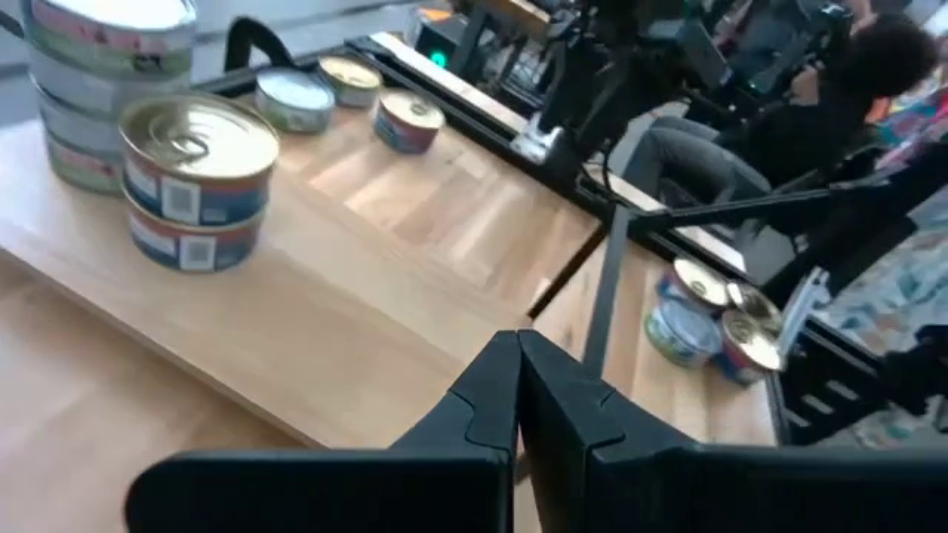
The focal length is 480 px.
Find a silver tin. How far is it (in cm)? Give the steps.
Pixel: (294, 101)
Edges: (257, 92), (330, 110)
Span in the image = sqrt((330 - 257)^2 + (110 - 92)^2) = 75 px
True span ≈ 8.0 cm
Depth = focal length * true span / span in the image = 480 * 8.0 / 75 = 51.2 cm
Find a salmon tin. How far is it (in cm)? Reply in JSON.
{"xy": [202, 145], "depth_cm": 28.4}
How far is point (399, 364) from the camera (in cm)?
33.7
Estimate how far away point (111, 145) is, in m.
0.303
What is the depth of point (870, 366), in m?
0.696
